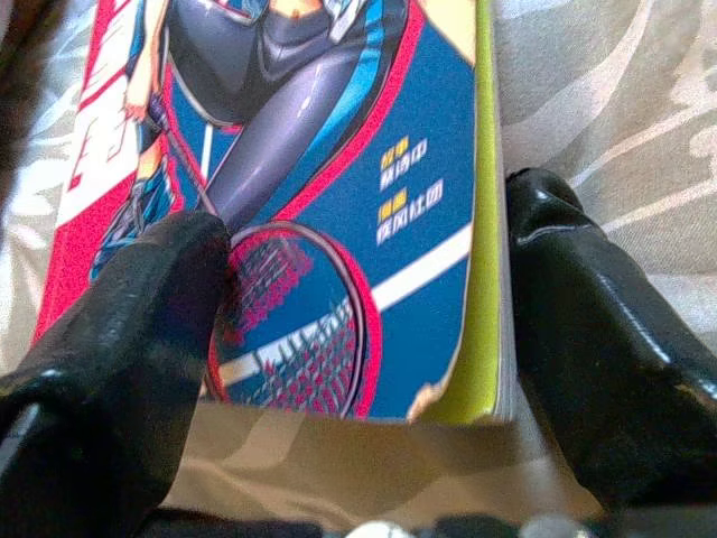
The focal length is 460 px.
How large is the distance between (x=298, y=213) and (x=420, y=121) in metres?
0.03

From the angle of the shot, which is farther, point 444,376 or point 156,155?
point 156,155

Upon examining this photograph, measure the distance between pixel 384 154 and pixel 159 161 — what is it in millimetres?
78

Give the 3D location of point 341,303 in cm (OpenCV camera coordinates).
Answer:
(-0.3, 0.7, 8.5)

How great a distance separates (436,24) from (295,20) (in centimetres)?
4.4

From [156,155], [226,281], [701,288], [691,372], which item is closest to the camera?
[691,372]

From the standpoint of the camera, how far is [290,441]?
0.11 metres

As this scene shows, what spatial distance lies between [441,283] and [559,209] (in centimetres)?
2.4

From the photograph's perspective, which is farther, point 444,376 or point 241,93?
point 241,93

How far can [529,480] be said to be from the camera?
0.08 m

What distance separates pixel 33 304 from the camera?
17.0cm

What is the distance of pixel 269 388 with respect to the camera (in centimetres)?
9.1

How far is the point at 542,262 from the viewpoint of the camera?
0.07m

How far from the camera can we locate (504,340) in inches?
2.75

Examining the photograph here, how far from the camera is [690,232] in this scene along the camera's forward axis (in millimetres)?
85

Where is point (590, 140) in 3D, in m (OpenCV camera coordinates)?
(0.052, -0.028, 0.101)

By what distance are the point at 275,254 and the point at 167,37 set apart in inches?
3.81

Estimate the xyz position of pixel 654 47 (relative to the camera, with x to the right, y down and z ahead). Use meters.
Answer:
(0.065, -0.048, 0.098)

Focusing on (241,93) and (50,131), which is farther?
(50,131)

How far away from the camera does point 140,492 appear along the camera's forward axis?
62mm

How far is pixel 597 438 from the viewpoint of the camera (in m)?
0.06

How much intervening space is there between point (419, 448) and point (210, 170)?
0.09m

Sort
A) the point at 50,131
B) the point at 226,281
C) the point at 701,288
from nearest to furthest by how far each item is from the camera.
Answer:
1. the point at 701,288
2. the point at 226,281
3. the point at 50,131
